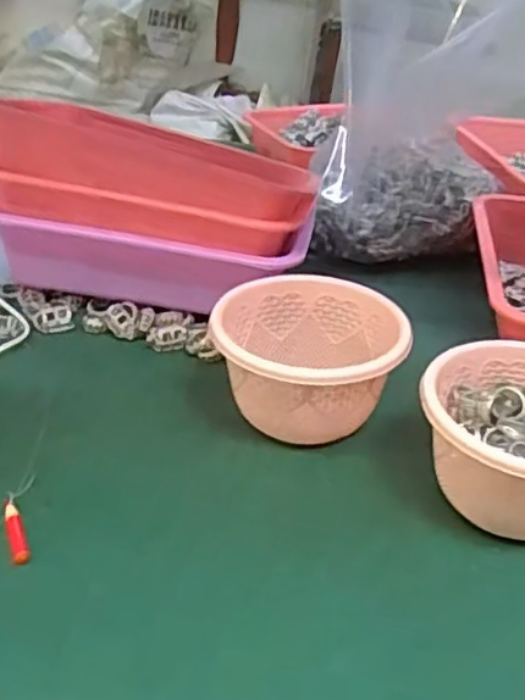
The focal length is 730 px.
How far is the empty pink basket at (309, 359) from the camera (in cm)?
57.4
